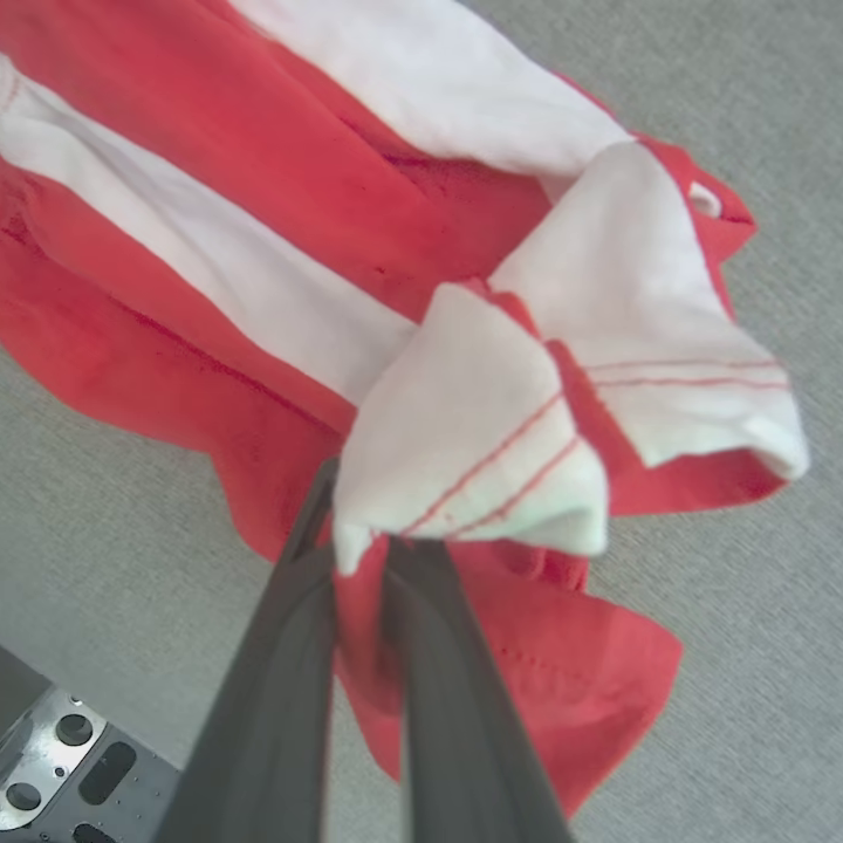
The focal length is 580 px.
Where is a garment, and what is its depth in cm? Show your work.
Position in the image: (319, 241)
Edge pixels: (209, 455), (598, 105)
Span in the image = √((598 - 209)² + (455 - 105)²) = 523 px
Actual span ≈ 12.9 cm
Distance = focal length · actual span / span in the image = 580 · 12.9 / 523 = 14.3 cm
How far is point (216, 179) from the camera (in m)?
0.128
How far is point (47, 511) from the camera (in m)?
0.186
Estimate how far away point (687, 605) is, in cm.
17.5
